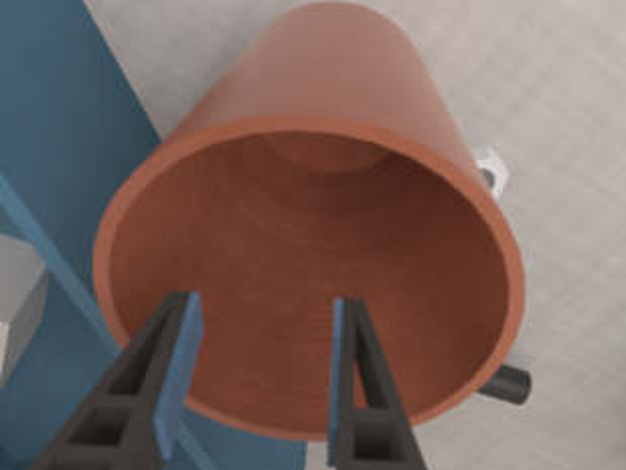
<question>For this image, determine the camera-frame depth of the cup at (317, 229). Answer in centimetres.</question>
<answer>Roughly 20.4 cm from the viewpoint.</answer>
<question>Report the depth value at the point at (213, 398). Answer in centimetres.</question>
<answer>Estimated at 15.5 cm.</answer>
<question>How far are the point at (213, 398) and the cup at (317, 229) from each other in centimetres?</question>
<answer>About 6.7 cm, straight-line.</answer>
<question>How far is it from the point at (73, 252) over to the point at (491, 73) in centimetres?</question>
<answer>My estimate is 13.0 cm.</answer>
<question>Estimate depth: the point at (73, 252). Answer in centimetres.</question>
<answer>Its depth is about 16.7 cm.</answer>
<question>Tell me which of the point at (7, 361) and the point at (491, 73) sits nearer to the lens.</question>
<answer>The point at (491, 73).</answer>
